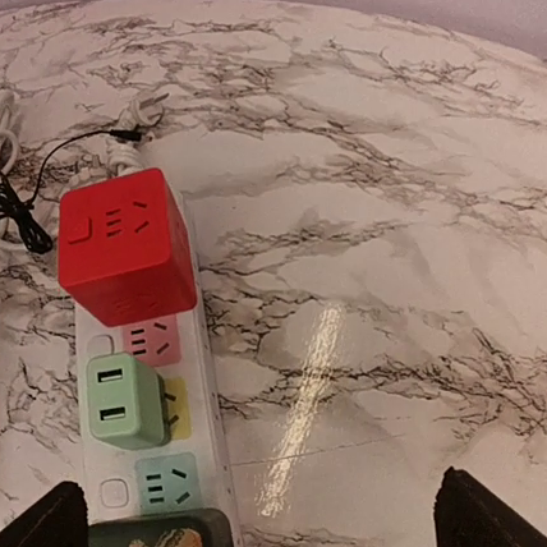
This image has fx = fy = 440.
Prompt: Would the red plug be close enough for the gripper fingertips to reach if they can move at most 8 cm in a straight line?
Response: No

Prompt: Image-space vertical direction needed to move the white power strip onto the red plug: up or down?
Response: Up

Prompt: Horizontally in the frame, is the white power strip to the right or left of the hand?
Response: Left

